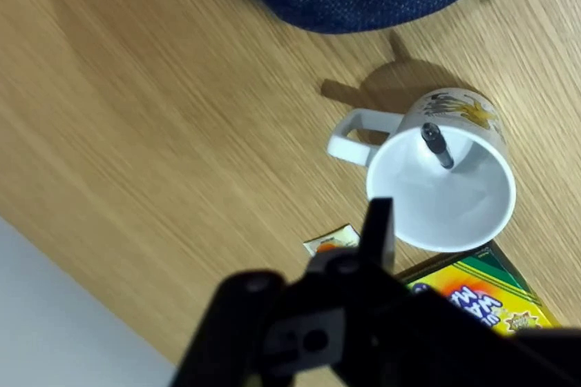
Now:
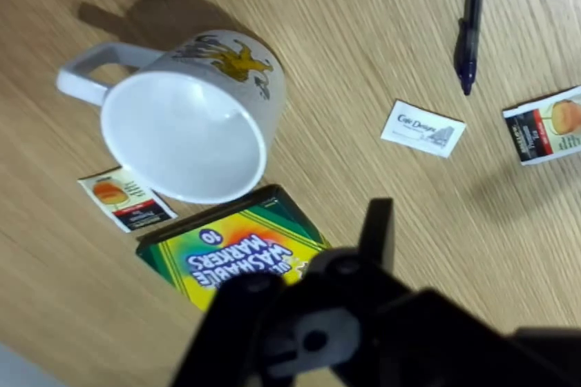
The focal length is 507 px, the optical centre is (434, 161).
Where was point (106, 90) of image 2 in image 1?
[371, 149]
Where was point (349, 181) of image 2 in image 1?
[560, 225]
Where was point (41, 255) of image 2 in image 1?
hidden
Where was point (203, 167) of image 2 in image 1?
[440, 217]
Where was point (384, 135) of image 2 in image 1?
out of view
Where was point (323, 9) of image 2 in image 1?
[542, 56]
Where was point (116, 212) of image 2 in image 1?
hidden
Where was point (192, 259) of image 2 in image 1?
hidden
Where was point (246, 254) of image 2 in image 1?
hidden
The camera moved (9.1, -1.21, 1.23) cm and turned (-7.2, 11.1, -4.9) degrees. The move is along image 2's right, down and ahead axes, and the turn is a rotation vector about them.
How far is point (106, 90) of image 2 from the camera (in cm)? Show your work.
Same point in image 1: (371, 149)
Lens distortion: small
Corrected for the turn = (371, 149) rotated by (7.2, -11.1, 4.9) degrees = (270, 73)
Shift in x = 270 - 106 = 164 px
Pixels from centre = 270 - 434 = -164 px
Depth = (focal length * move right - pixels from centre * move ahead) / shift = (507 * 9.1 - (-164) * 1.23) / 164 = (4613.7 - (-201.72)) / 164 = 4815.42 / 164 = 29.4 cm
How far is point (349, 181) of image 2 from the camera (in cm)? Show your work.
Same point in image 1: (560, 225)
Lens distortion: small
Corrected for the turn = (560, 225) rotated by (7.2, -11.1, 4.9) degrees = (456, 166)
Shift in x = 456 - 349 = 107 px
Pixels from centre = 456 - 434 = 22 px
Depth = (focal length * move right - pixels from centre * move ahead) / shift = (507 * 9.1 - 22 * 1.23) / 107 = (4613.7 - 27.06) / 107 = 4586.64 / 107 = 42.9 cm
